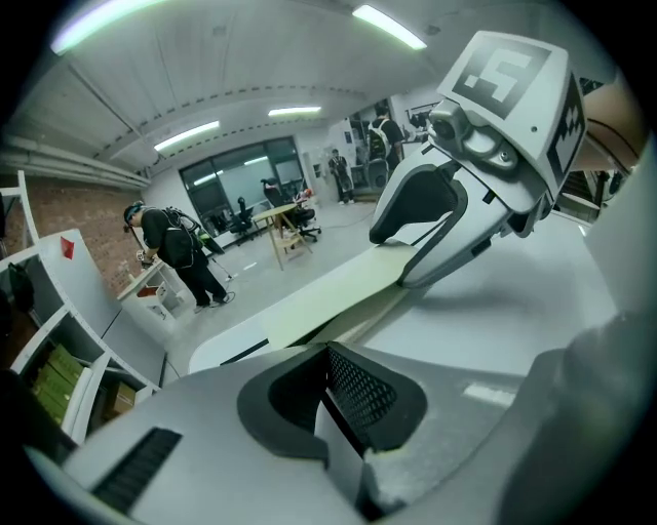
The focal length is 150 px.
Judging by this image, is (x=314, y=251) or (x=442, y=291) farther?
(x=314, y=251)

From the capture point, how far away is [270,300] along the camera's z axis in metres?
1.517

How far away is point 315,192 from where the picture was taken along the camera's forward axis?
456.6cm

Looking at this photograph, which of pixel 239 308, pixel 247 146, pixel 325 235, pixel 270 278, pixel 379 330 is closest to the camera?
pixel 379 330

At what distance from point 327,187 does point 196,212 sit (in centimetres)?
392.8

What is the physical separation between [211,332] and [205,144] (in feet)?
15.565

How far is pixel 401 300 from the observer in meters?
0.135

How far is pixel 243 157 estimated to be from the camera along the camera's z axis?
361.5cm

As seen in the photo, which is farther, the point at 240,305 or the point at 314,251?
the point at 314,251

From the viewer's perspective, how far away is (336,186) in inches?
179.51

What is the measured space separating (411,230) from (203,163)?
5341mm

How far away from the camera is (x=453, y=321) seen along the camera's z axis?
102mm

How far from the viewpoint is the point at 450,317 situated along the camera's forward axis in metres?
0.106

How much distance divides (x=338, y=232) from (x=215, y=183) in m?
3.822

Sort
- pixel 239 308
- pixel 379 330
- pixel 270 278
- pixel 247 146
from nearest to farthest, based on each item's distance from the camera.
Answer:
pixel 379 330, pixel 239 308, pixel 270 278, pixel 247 146

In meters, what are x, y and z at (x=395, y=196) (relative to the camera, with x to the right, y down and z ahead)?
(0.061, -0.061, 0.126)

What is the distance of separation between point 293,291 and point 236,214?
371.2cm

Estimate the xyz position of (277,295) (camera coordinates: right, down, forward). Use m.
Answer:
(-0.521, 0.333, 1.559)

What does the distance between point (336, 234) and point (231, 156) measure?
3.917m

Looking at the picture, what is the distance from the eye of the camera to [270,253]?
2671 mm

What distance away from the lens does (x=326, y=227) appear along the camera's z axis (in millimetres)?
3126

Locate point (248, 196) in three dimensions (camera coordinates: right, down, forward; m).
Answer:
(-2.307, -1.992, 4.061)

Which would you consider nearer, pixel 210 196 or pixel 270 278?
pixel 270 278
